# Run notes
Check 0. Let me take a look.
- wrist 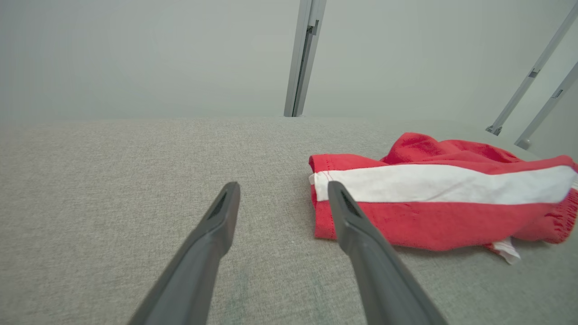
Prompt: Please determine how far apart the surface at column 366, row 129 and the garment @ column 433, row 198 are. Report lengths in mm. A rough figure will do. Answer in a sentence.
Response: From the surface at column 366, row 129 to the garment @ column 433, row 198 it is 227 mm.

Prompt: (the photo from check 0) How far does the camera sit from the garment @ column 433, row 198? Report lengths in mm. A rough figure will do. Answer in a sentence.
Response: Measured from the camera, the garment @ column 433, row 198 is 172 mm away.

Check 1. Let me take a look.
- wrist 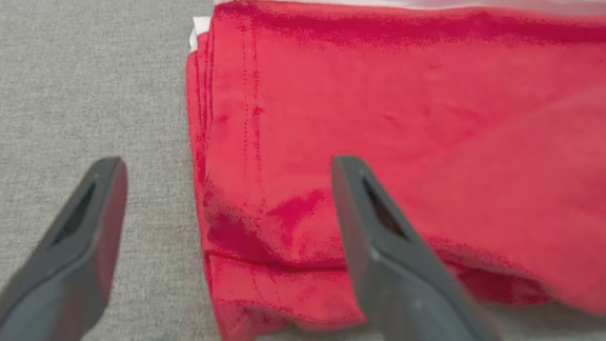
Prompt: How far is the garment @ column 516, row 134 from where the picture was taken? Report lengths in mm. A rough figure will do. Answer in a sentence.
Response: The camera is separated from the garment @ column 516, row 134 by 183 mm.

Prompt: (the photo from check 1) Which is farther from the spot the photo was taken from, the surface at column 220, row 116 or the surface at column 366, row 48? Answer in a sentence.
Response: For the surface at column 220, row 116 versus the surface at column 366, row 48, the deeper object is the surface at column 366, row 48.

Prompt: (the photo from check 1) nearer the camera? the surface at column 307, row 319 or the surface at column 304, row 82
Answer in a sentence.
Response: Comparing how far the surface at column 307, row 319 and the surface at column 304, row 82 are from the camera, the nearer is the surface at column 307, row 319.

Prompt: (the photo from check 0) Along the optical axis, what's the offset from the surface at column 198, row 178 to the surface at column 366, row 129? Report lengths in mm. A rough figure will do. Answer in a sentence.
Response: How much farther the surface at column 366, row 129 is than the surface at column 198, row 178 from the camera: 166 mm.

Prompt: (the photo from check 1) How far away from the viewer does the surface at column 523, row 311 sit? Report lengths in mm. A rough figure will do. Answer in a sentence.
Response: By my estimate, the surface at column 523, row 311 is 160 mm from the camera.

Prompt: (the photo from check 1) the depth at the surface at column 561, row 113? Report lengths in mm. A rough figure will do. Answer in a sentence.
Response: The camera is separated from the surface at column 561, row 113 by 190 mm.

